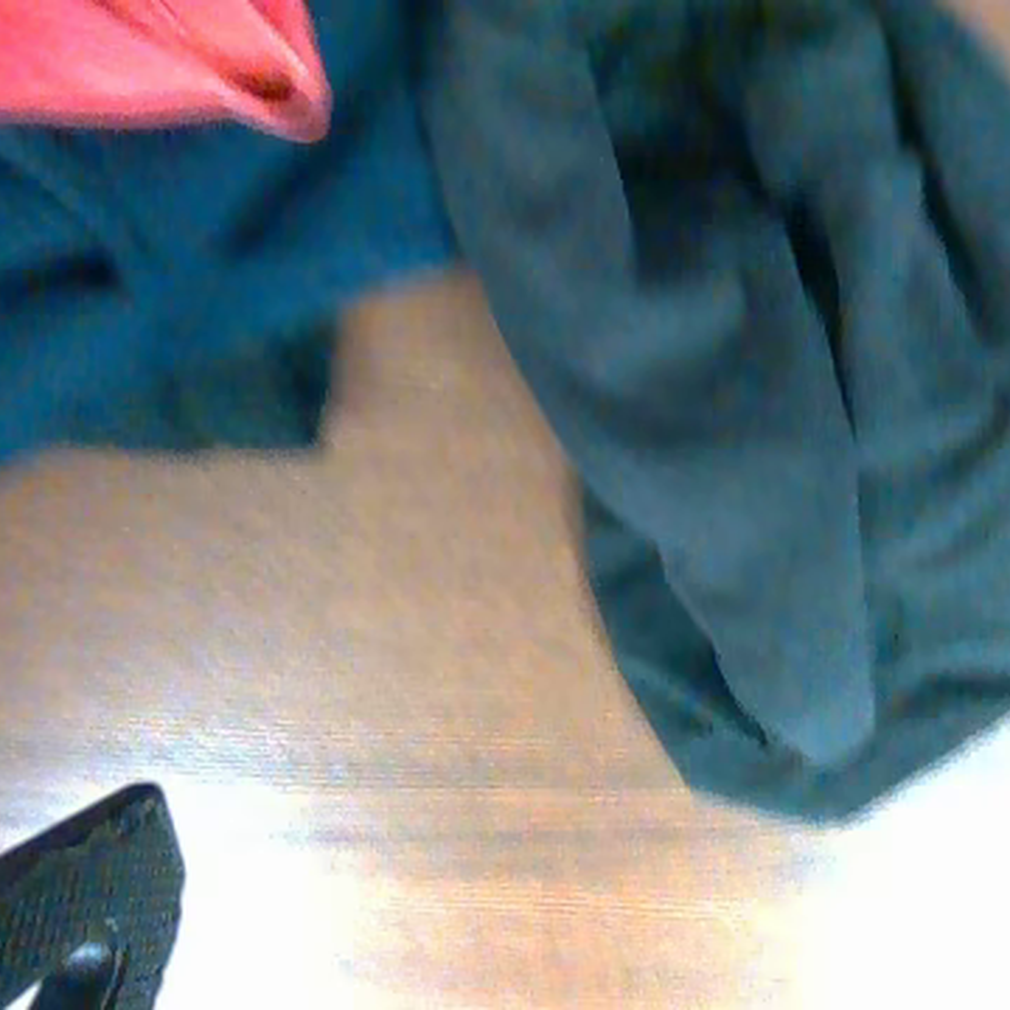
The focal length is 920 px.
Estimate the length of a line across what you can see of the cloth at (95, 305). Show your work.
Actual span ~ 9.5 cm
Edges: (32, 128), (147, 447)
Span in the image = sqrt((147 - 32)**2 + (447 - 128)**2) = 339 px
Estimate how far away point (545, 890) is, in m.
0.326
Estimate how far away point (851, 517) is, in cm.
24.9
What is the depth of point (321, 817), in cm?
32.2
